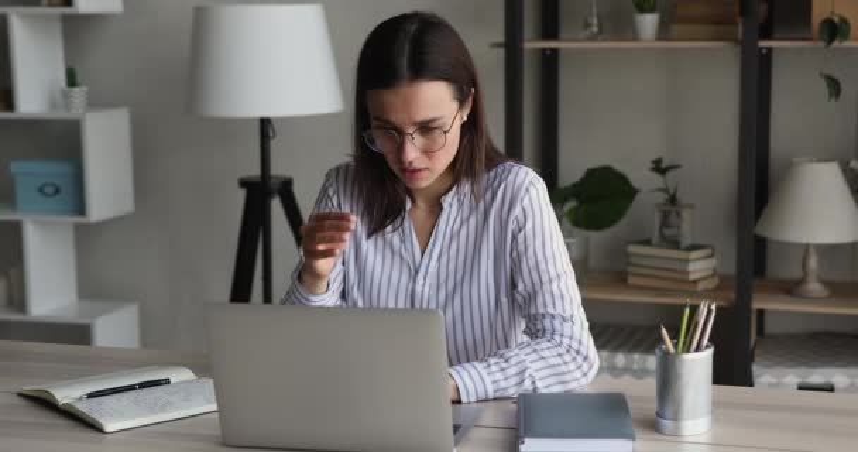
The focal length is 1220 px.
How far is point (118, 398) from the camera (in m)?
1.90
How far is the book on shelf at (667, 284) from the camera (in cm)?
338.9
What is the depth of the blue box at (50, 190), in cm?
394.7
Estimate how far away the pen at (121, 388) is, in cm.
195.1
